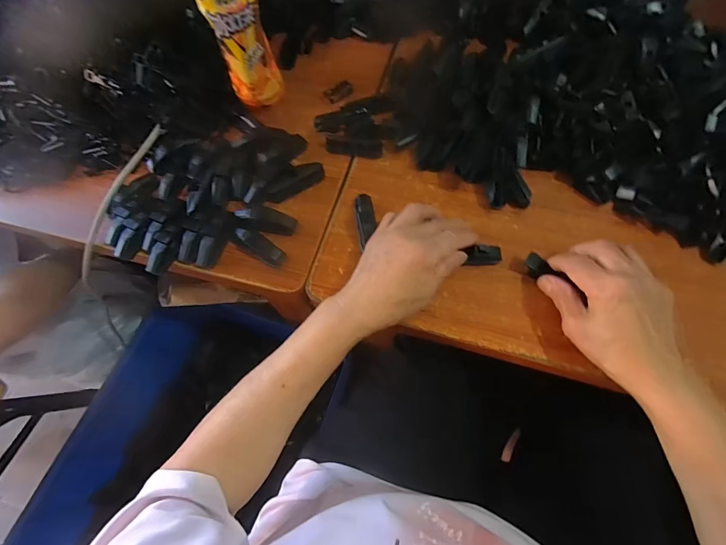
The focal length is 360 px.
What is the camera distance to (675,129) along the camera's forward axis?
0.39 m

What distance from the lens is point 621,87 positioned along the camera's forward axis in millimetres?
416

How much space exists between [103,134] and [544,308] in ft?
1.90

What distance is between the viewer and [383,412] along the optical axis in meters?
0.43

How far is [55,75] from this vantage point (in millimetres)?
478

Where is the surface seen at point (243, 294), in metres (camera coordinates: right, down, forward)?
(-0.214, 0.040, 0.648)

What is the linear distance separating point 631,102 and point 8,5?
2.629 feet

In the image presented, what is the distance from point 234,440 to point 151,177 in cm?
34.6

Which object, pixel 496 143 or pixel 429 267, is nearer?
pixel 429 267

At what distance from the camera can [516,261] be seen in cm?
38.5

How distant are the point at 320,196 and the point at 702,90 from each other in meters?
0.45

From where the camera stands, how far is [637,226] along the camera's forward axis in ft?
1.34

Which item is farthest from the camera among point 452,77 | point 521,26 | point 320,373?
point 521,26

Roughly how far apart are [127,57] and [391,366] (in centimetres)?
53.1

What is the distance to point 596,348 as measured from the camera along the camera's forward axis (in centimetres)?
31.3

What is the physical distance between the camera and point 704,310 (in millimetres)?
366

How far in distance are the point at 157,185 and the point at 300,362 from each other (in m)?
0.31

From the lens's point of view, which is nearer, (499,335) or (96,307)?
(499,335)

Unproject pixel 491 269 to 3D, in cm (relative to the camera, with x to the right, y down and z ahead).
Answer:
(13.7, -0.3, 38.5)

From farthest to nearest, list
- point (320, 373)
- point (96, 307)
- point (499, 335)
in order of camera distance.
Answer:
point (96, 307), point (499, 335), point (320, 373)

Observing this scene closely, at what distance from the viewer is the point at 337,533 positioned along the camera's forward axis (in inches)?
9.88

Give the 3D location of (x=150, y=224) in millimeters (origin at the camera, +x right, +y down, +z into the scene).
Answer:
(-245, -56, 416)
